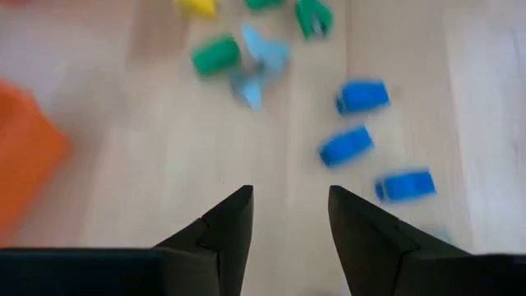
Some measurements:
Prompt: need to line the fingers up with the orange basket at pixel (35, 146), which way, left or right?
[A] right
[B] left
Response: [B]

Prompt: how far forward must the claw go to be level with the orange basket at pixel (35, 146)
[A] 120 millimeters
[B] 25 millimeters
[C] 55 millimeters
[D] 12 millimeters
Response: [C]

